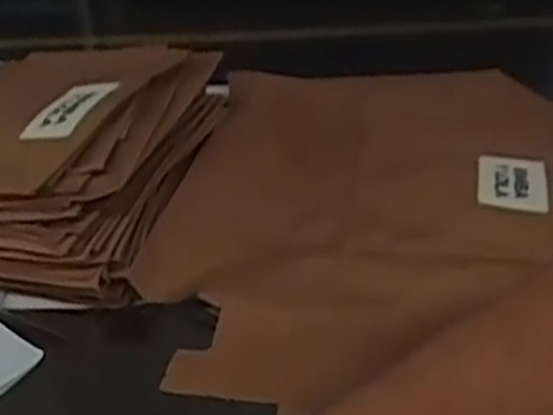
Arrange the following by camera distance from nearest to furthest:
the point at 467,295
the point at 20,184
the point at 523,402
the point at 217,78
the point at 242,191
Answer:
the point at 523,402
the point at 20,184
the point at 467,295
the point at 242,191
the point at 217,78

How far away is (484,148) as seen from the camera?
0.57 m

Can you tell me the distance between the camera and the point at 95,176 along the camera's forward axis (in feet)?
1.56

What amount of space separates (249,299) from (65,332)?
0.360 feet

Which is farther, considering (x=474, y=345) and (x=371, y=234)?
(x=371, y=234)

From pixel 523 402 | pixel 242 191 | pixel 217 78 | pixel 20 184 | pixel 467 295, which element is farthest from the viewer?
pixel 217 78

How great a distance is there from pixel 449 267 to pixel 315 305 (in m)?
0.09

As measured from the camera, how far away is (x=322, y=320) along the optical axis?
47.3 cm

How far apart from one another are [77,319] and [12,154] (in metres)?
0.10

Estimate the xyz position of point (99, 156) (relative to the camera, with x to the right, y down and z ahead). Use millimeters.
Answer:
(-99, -28, 471)

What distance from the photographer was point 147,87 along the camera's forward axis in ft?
1.74

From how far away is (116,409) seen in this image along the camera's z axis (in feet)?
1.63

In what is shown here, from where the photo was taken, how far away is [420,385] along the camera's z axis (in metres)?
0.32

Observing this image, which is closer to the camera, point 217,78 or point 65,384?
point 65,384

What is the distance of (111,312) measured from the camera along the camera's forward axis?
1.544ft

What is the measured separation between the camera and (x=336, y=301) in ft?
1.53

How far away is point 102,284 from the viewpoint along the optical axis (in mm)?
462

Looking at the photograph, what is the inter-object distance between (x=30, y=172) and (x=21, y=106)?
0.12 m

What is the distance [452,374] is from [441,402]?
14 millimetres

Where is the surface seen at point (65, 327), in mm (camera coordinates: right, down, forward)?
(-122, 69, 485)

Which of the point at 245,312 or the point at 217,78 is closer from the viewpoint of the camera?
the point at 245,312

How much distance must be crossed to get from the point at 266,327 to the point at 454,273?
0.11m

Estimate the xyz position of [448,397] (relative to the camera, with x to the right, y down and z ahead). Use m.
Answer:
(0.062, 0.069, 0.313)
